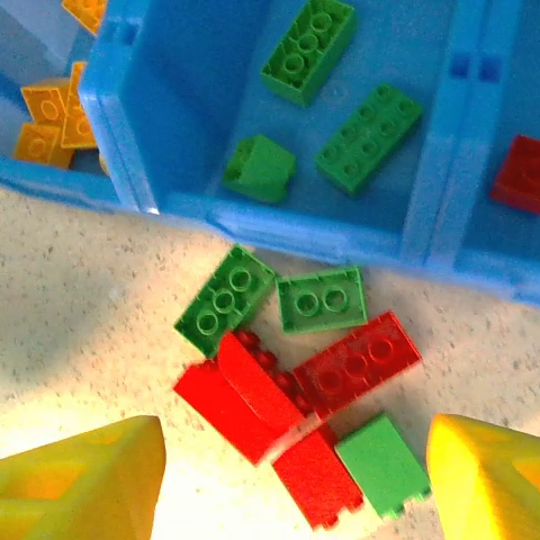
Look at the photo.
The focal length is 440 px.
Question: Suppose the red brick at x=532, y=173 gets bumped rightward in the photo. Does that move it toward the centre?
A. no
B. yes
Answer: A

Question: Which half of a mirrored copy of this photo contains the loose red bricks, right or left?
A. right
B. left
Answer: B

Question: From the camera's view, which side of the loose red bricks should you push, left or right, to slide it away from the red brick at x=532, y=173?
A. left
B. right
Answer: B

